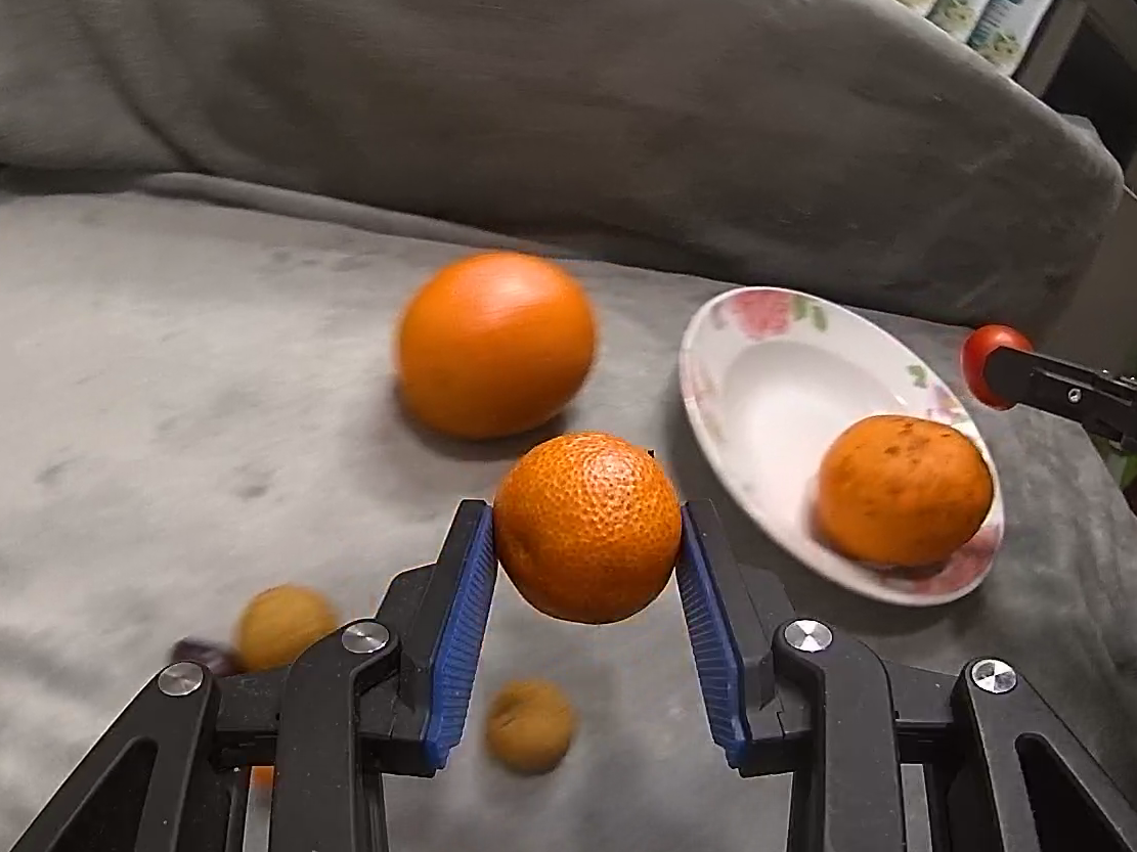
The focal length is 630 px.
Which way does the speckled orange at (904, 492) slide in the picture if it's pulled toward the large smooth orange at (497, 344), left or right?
Left.
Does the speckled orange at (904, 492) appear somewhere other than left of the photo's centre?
Yes.
